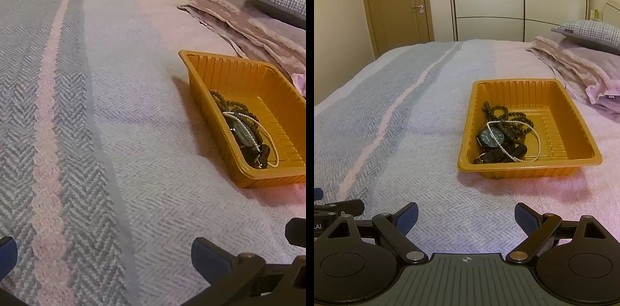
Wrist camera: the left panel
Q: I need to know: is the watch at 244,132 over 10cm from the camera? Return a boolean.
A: true
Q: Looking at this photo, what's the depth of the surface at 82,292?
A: 15.1cm
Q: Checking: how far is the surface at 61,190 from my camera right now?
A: 20.6cm
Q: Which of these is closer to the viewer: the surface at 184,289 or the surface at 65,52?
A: the surface at 184,289
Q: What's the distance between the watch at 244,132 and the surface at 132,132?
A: 14.3cm
